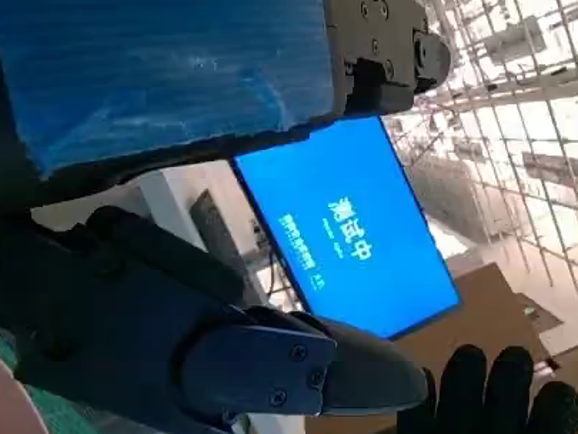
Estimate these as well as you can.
I want to know how far the spot at pixel (427, 273) is from the camera. Roughly is fine.
Answer:
4 feet
How distant is the spot at pixel (23, 404) from the spot at pixel (354, 241)? Roughly is fine.
Answer:
3 feet
the spot at pixel (354, 241) further from lens than the spot at pixel (177, 219)
True or false?
Answer:
true
Compare the depth of the spot at pixel (387, 294) and the spot at pixel (23, 404). Which is farther?
Answer:
the spot at pixel (387, 294)
Distance from the spot at pixel (406, 296) to the spot at pixel (177, 219)? Roughly is fine.
Answer:
2 feet
Depth estimate for the spot at pixel (406, 296), please. Roughly is fine.
Answer:
4 feet
Tell me how far into the scene the spot at pixel (407, 296) sits, measured from the camera. Roughly is fine.
Answer:
4 feet
